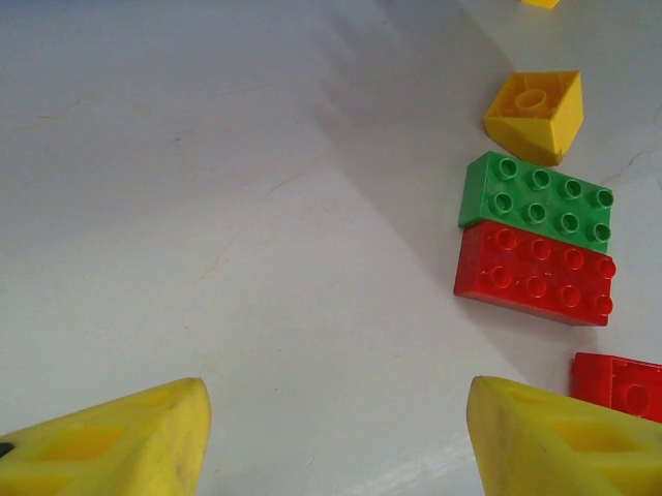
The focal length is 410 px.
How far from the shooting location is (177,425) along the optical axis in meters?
0.078

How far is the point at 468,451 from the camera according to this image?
17.2cm

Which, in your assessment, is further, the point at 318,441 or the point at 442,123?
the point at 442,123

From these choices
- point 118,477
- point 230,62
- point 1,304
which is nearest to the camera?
point 118,477

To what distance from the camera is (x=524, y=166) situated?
0.587 ft

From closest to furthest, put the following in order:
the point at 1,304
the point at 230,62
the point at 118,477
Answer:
the point at 118,477 < the point at 1,304 < the point at 230,62

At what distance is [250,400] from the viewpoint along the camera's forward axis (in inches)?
6.30

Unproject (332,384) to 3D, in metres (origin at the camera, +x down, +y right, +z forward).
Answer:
(0.056, 0.000, 0.166)

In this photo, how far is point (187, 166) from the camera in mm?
172

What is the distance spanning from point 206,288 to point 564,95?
0.572ft

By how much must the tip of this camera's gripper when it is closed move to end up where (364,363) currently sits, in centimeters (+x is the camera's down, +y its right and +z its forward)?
(1.4, 1.2, 7.7)

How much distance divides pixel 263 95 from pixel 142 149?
0.058 m

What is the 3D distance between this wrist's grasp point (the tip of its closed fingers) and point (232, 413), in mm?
82

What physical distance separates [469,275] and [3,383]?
0.183 m

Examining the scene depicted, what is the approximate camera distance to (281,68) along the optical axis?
188mm

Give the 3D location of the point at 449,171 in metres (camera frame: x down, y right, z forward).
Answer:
(-0.036, 0.056, 0.194)

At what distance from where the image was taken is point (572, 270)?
0.564ft

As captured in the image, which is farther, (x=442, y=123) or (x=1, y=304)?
(x=442, y=123)

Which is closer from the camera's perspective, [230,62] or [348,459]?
[348,459]

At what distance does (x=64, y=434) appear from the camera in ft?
0.225

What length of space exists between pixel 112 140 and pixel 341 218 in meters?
0.102

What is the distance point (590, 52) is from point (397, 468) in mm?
237

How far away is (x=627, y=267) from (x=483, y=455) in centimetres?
16.9

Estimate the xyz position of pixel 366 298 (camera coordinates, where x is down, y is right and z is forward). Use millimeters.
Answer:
(22, 15, 176)

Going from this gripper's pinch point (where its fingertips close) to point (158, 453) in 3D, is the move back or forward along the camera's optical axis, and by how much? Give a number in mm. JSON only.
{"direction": "back", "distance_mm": 23}

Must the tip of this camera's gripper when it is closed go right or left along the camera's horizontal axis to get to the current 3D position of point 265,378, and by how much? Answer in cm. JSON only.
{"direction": "left", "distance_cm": 2.8}

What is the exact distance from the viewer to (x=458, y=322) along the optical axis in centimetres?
18.1
